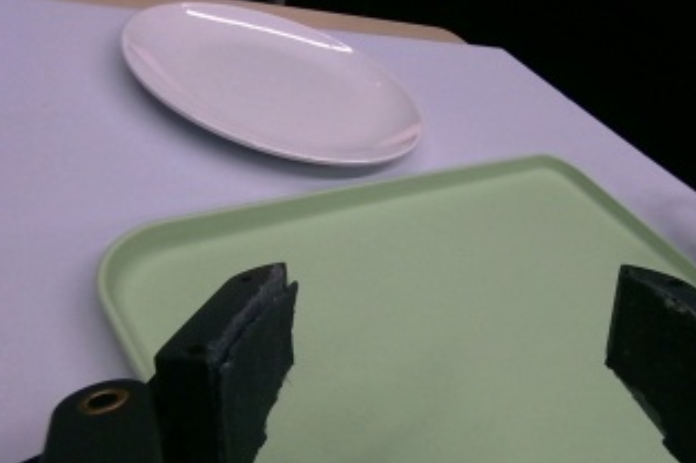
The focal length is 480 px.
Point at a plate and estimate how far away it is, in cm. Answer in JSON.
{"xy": [250, 72], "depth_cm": 34.9}
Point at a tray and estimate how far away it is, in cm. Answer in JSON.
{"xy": [459, 424], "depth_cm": 20.8}
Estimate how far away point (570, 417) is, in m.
0.238
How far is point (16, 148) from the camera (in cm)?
22.1
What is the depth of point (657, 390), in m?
0.087
